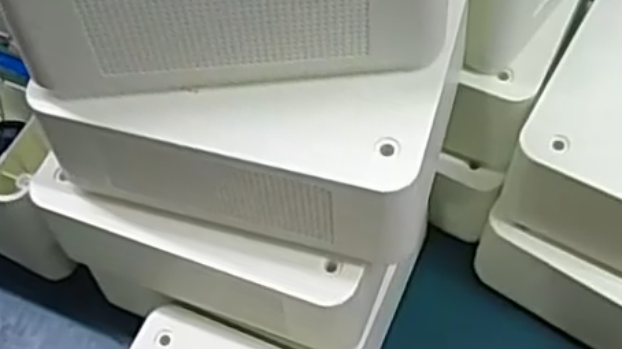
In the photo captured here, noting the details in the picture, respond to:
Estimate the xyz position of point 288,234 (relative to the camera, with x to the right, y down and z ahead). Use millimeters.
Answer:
(-8, 22, 303)

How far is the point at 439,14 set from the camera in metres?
0.26

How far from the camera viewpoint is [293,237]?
0.990 ft

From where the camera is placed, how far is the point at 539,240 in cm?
36.8

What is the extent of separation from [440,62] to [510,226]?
0.390ft

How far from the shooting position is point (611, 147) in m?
0.33

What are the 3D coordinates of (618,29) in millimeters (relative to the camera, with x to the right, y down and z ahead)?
(135, -64, 357)

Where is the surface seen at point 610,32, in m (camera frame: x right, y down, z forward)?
(0.131, -0.062, 0.357)

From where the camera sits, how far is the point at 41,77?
27.2 centimetres

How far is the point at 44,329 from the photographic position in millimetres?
415

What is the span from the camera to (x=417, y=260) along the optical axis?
41.6cm

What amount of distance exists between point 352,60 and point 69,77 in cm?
9.3

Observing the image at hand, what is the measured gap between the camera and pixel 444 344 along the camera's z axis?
0.41 metres

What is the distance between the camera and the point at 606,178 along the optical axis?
0.32 meters
